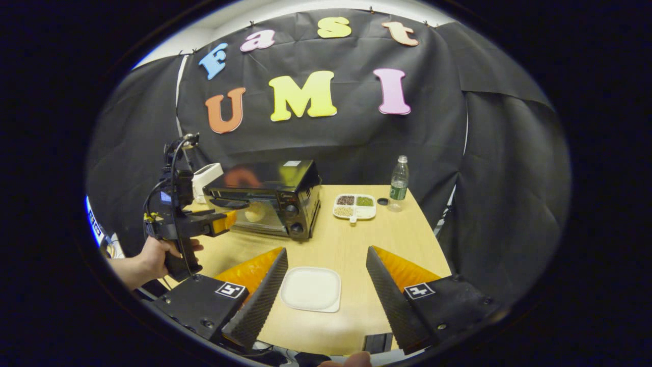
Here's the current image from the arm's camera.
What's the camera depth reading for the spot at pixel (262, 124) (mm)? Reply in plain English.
Roughly 793 mm.
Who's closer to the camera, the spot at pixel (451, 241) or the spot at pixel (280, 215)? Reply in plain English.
It looks like the spot at pixel (280, 215) is nearer.
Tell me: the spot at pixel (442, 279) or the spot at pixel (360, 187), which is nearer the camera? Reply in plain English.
The spot at pixel (442, 279) is nearer the lens.
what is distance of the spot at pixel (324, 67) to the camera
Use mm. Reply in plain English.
Around 627 mm.
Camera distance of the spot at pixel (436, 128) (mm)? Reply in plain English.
That's 669 mm.
